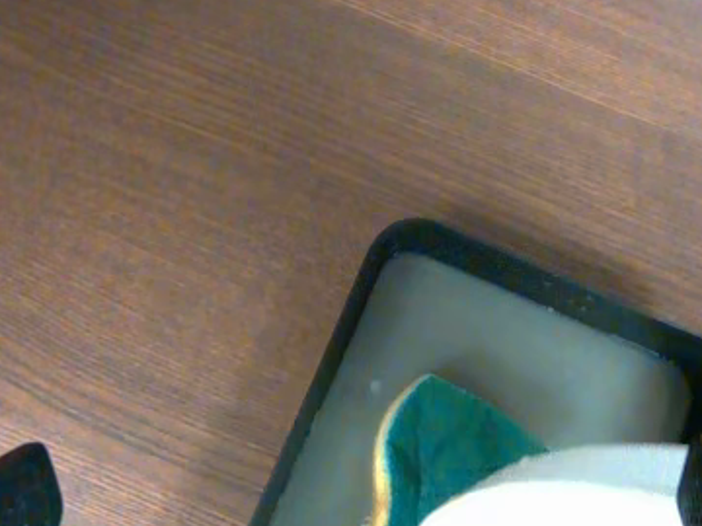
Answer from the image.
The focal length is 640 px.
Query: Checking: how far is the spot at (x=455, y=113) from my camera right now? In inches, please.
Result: In this image, the depth of the spot at (x=455, y=113) is roughly 14.2 in.
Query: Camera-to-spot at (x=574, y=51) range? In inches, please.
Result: The depth of the spot at (x=574, y=51) is 14.7 in.
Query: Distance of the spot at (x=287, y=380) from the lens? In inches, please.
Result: The photo places the spot at (x=287, y=380) at a depth of 12.7 in.
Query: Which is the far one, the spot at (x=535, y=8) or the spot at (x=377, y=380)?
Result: Of the spot at (x=535, y=8) and the spot at (x=377, y=380), the one sitting further away is the spot at (x=535, y=8).
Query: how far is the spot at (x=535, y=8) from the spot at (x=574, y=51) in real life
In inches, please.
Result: The spot at (x=574, y=51) and the spot at (x=535, y=8) sit about 1.4 in from each other.
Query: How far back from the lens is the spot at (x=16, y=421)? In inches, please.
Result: The spot at (x=16, y=421) has a depth from the camera of 12.4 in.
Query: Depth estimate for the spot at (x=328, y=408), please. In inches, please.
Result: The distance from the camera to the spot at (x=328, y=408) is 12.4 in.
